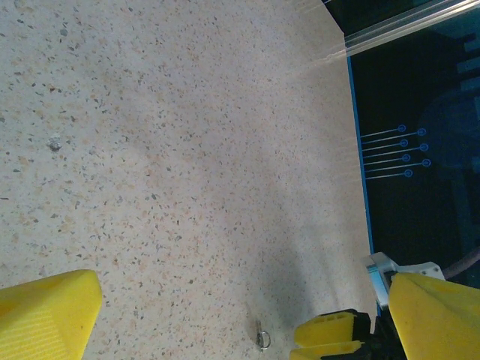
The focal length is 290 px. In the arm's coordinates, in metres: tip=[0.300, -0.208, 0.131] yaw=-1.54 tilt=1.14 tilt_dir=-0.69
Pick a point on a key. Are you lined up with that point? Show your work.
Key: at (263, 339)
Where the gripper would land if it went straight down: (69, 275)
Error right in the picture ~ 0.198 m
Error up in the picture ~ -0.067 m
Picture right, in the arm's axes = (cos(yaw), sin(yaw)) = (cos(-1.54), sin(-1.54)) = (0.031, -1.000)
Picture up, in the arm's axes = (-sin(yaw), cos(yaw)) = (1.000, 0.031)
Move = error right * picture right + error up * picture up = 0.198 * (0.031, -1.000) + (-0.067) * (1.000, 0.031) = (-0.061, -0.200) m
New position = tip + move = (0.300, -0.208) + (-0.061, -0.200) = (0.239, -0.408) m
Length of the move = sqrt((-0.061)**2 + (-0.200)**2) = 0.209 m
Lined up (within 0.02 m)? 0.209 >= 0.02, so no
